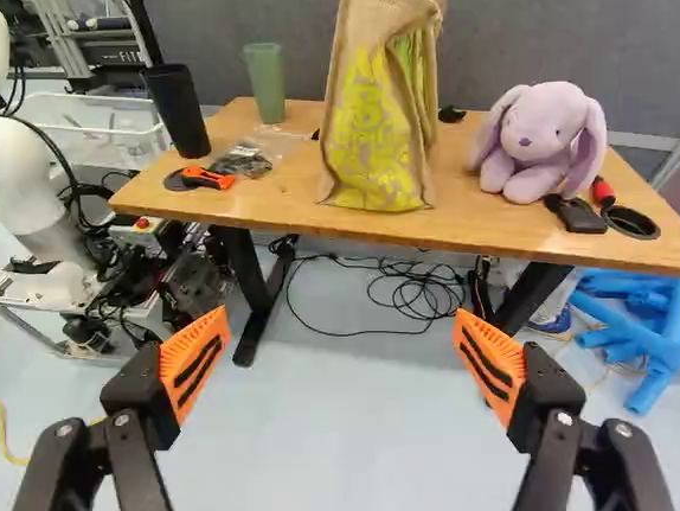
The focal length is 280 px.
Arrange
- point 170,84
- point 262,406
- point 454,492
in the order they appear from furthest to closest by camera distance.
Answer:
point 262,406 → point 454,492 → point 170,84

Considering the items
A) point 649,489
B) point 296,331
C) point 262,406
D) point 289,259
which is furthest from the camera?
point 289,259

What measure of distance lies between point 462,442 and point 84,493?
3.397ft

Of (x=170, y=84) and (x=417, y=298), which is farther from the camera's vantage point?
(x=417, y=298)

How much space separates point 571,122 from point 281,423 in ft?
3.411

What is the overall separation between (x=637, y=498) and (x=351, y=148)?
40.8 centimetres

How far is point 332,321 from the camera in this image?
1.169m

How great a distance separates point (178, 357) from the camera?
0.433ft

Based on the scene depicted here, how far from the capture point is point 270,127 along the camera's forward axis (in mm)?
768

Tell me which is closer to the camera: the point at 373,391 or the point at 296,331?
the point at 373,391

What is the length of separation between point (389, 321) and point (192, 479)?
2.686 feet

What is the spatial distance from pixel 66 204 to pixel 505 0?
1273 mm

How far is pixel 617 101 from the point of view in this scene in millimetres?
872

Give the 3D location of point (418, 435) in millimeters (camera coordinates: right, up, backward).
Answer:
(249, -569, -886)

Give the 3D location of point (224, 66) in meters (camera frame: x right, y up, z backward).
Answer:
(-0.417, 0.681, -1.016)

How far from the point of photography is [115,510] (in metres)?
0.735

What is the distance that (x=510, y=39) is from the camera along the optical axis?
82.0 centimetres

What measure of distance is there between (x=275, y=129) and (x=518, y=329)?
0.938 m

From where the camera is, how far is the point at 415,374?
3.359 feet

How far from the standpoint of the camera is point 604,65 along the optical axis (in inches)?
32.27

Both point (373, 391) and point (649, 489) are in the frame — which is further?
point (373, 391)

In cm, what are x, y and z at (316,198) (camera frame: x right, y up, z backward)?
(-4.2, 10.5, -52.4)

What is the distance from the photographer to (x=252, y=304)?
3.511 feet
